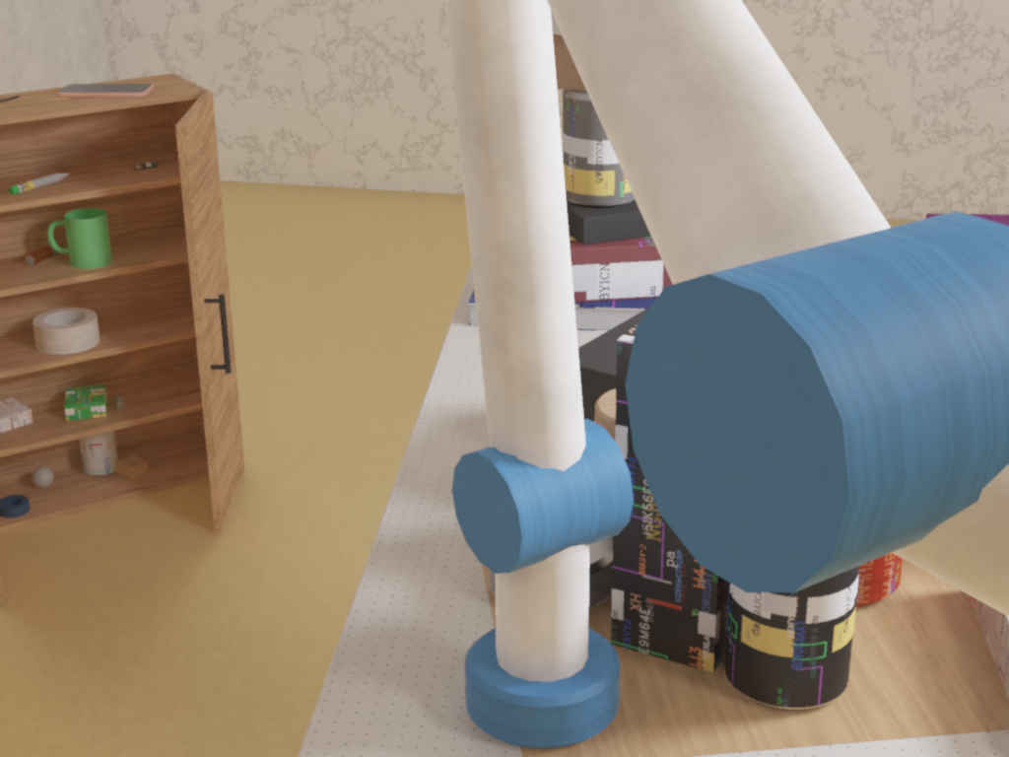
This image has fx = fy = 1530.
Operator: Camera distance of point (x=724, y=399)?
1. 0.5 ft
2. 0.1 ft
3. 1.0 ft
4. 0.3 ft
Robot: 3
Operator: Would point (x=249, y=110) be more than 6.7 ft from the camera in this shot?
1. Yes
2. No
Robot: 1
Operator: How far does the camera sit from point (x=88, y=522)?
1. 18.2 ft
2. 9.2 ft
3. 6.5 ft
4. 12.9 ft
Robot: 2
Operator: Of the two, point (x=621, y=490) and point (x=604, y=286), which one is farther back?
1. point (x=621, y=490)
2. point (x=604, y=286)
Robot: 2
